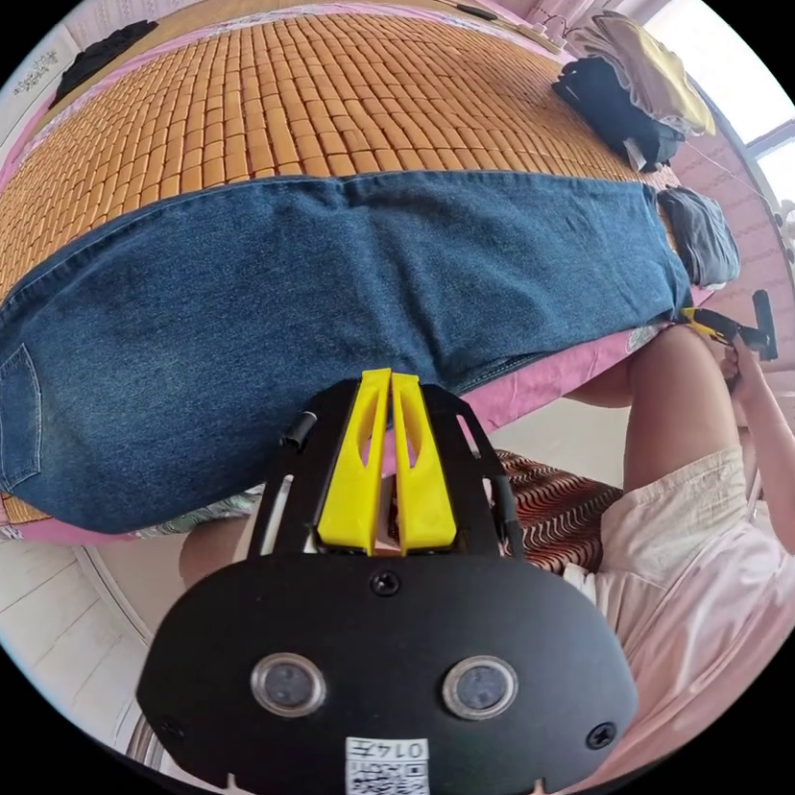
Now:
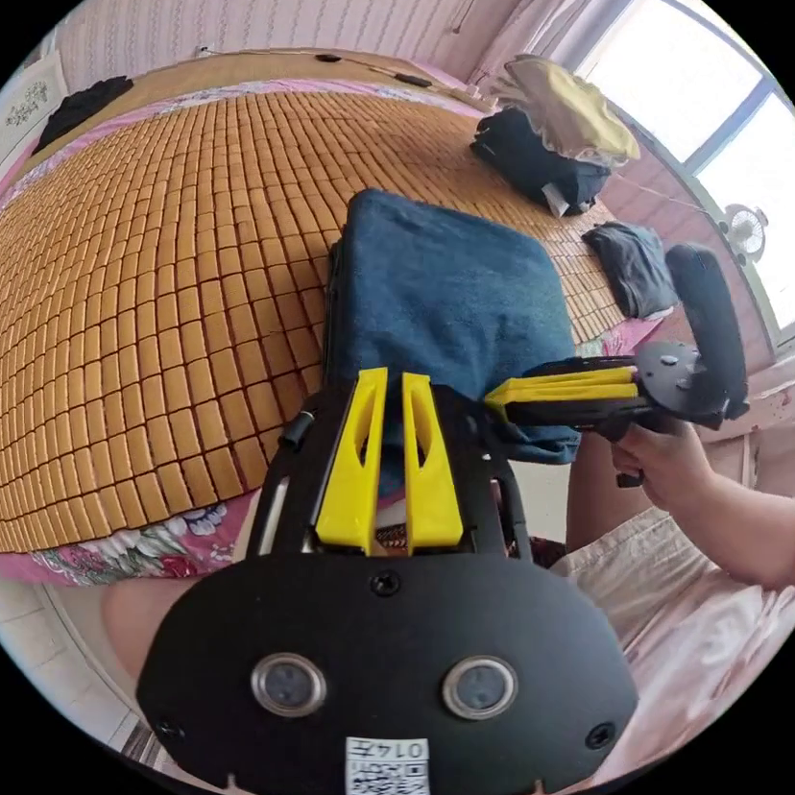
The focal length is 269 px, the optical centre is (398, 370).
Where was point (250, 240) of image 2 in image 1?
[360, 148]
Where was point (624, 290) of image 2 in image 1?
[690, 255]
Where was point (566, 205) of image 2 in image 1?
[643, 162]
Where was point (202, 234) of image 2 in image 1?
[301, 138]
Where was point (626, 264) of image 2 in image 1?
[694, 231]
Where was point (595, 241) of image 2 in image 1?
[668, 203]
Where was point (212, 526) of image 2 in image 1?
hidden
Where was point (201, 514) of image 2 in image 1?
hidden
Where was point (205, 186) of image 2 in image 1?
[292, 93]
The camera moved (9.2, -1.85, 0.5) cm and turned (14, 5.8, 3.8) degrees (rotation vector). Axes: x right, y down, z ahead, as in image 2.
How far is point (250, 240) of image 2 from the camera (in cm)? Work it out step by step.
Same point in image 1: (360, 148)
Lens distortion: too large to triangulate
Depth by eye ~ 26.1 cm
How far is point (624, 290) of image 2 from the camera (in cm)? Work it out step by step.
Same point in image 1: (690, 255)
Lens distortion: too large to triangulate
Depth by eye ~ 45.4 cm
